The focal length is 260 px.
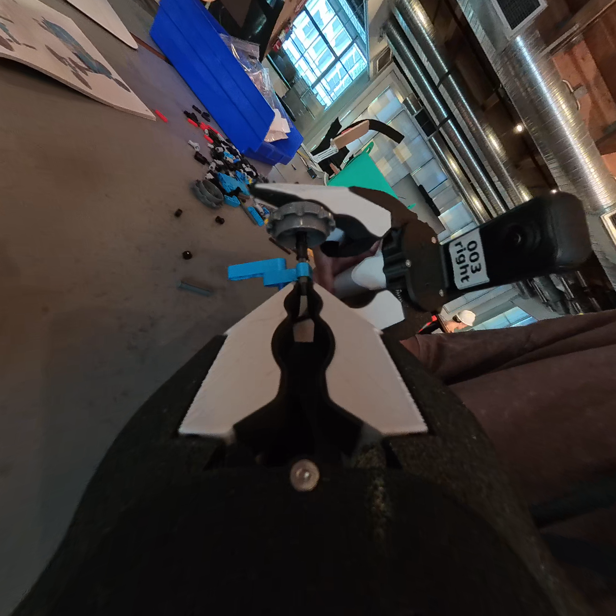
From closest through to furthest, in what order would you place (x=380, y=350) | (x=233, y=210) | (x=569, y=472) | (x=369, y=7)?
1. (x=380, y=350)
2. (x=569, y=472)
3. (x=233, y=210)
4. (x=369, y=7)

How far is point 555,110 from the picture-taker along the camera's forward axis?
8.499 ft

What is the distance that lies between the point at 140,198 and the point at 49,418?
0.626 feet

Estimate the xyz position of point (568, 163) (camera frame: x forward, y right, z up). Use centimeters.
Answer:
(280.2, 281.9, 157.0)

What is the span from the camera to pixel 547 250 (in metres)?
0.14

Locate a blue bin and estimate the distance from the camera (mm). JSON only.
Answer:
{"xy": [216, 73], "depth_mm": 474}

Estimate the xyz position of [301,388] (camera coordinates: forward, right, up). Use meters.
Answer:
(0.227, -0.006, -0.070)

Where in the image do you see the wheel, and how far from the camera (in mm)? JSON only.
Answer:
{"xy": [300, 226], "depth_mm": 139}

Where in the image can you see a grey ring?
[206,195]

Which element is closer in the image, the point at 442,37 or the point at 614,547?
the point at 614,547

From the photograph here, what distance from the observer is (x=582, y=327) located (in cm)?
31.7

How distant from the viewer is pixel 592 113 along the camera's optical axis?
9.530 feet

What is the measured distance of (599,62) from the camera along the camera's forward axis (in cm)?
268.5

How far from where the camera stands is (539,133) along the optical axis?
9.356 ft

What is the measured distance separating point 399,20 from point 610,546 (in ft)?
21.28

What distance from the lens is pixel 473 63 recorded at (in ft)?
12.62

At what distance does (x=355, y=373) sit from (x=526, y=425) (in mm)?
267

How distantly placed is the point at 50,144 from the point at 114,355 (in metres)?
0.17

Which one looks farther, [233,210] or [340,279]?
[233,210]

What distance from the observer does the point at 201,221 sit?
284 mm
